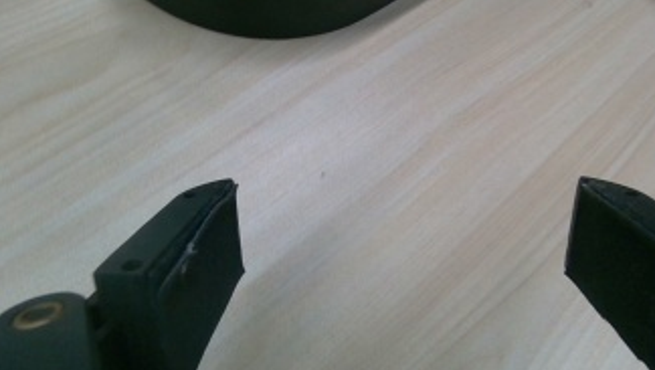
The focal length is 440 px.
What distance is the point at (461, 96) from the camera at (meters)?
0.186
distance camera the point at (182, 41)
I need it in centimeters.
17.3
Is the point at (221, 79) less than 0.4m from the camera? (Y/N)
Y
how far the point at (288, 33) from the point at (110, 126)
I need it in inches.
2.9
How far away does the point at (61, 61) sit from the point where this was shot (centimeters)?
16.3
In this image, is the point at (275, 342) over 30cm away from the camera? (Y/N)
N
